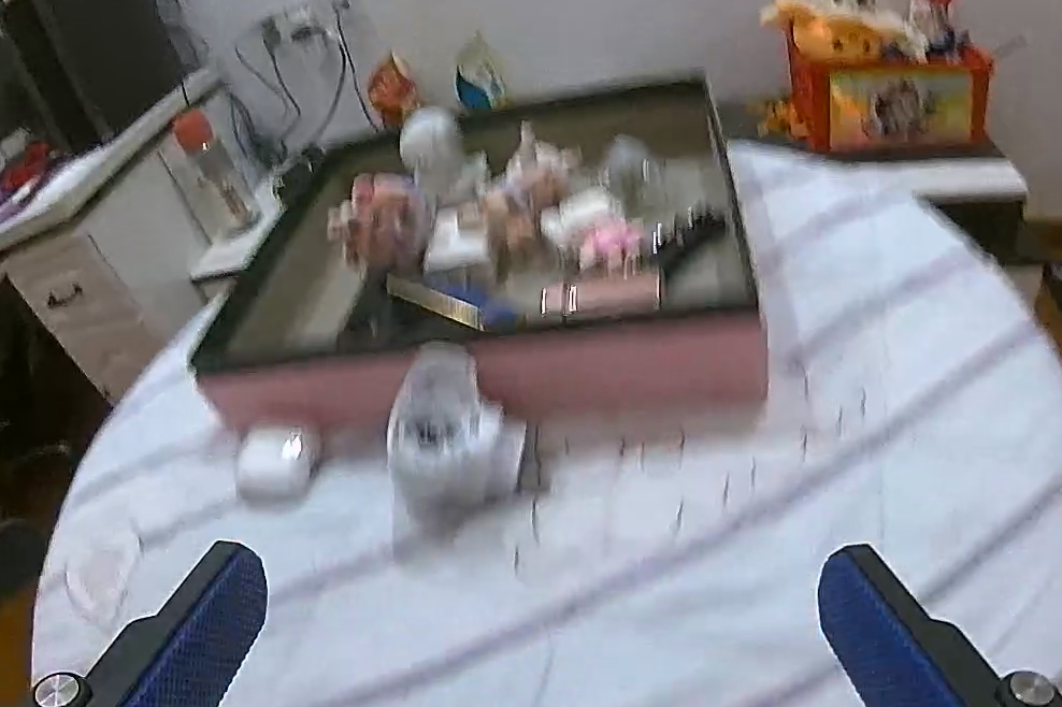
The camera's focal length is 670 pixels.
Say someone nudges the orange toy box at (895, 92) straight toward the middle of the picture. Would it slide right or left? Answer: left
Going by the picture, should the white earbud case at (276, 460) be shifted right or left to make it more off-centre? Answer: left
